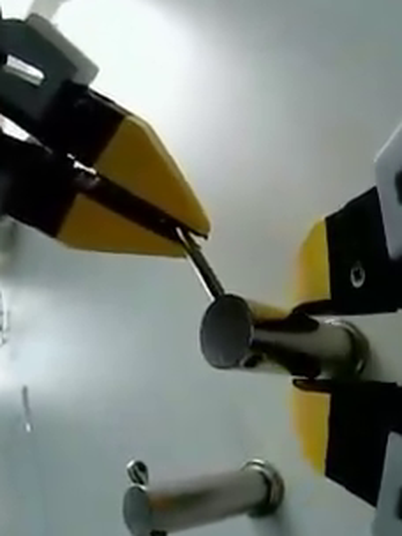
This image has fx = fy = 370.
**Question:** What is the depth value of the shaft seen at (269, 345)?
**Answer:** In camera coordinates, the shaft seen at (269, 345) has a depth of 9.3 centimetres.

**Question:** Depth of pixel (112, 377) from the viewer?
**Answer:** The distance between the lens and pixel (112, 377) is 26.1 centimetres.

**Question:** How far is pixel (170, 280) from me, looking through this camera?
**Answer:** Pixel (170, 280) appears at a camera distance of 23.3 centimetres.

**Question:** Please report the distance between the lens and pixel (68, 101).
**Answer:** The camera is separated from pixel (68, 101) by 10.5 centimetres.

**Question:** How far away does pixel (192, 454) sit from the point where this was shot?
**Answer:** The distance between the lens and pixel (192, 454) is 17.9 centimetres.

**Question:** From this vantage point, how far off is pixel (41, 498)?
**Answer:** Pixel (41, 498) appears at a camera distance of 32.2 centimetres.

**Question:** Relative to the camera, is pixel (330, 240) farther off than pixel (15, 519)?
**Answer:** no

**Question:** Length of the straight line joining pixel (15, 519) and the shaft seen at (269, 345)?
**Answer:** Measured point to point, pixel (15, 519) and the shaft seen at (269, 345) are 52.0 centimetres apart.

